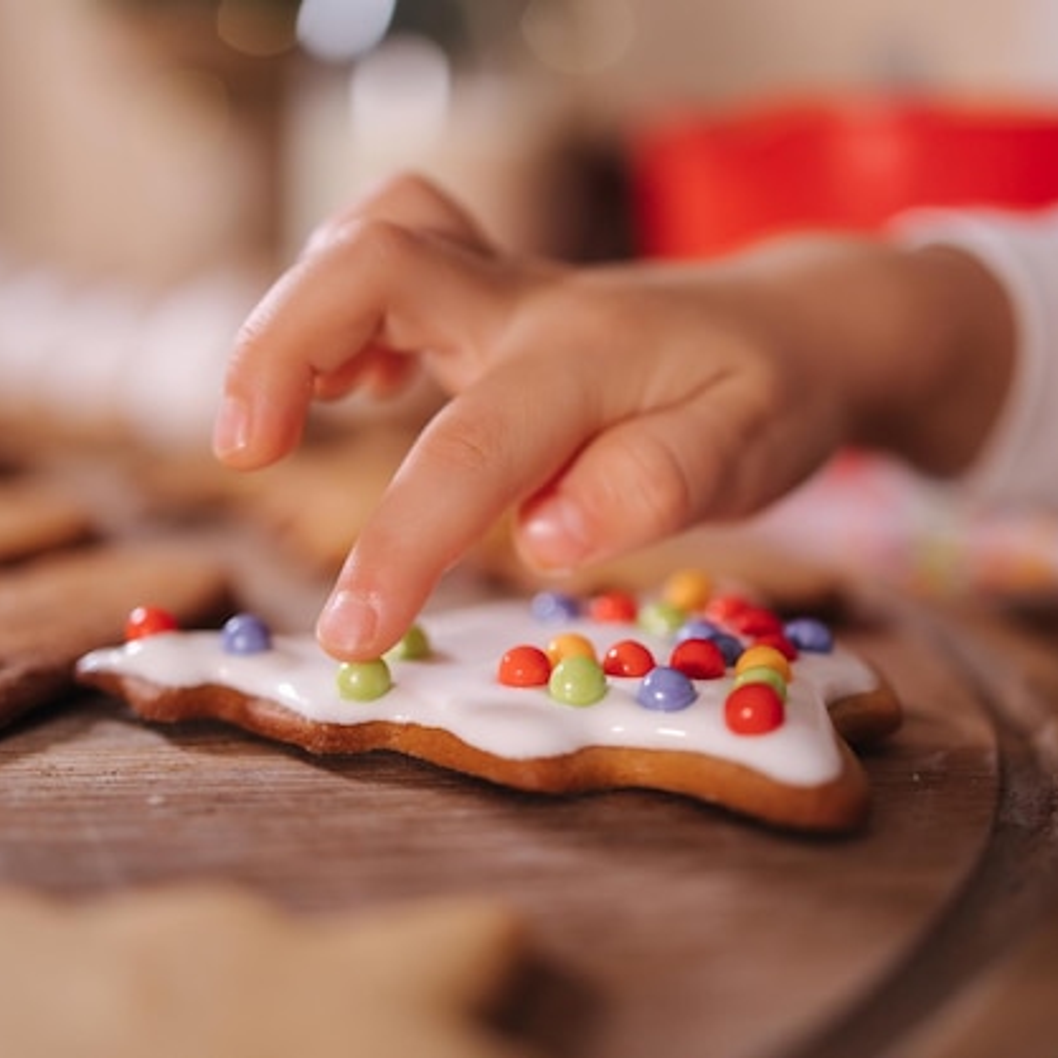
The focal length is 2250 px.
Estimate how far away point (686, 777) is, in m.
0.261
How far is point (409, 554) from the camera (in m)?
0.271
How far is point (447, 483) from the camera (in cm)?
27.5
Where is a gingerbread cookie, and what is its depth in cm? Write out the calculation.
Pixel: (551, 701)
Edge pixels: (79, 663), (894, 724)
Span in pixels = sqrt((894 - 79)**2 + (724 - 663)**2) = 817 px
Real span ~ 10.0 cm
Depth = focal length * real span / span in pixels = 2250 * 10.0 / 817 = 27.5 cm
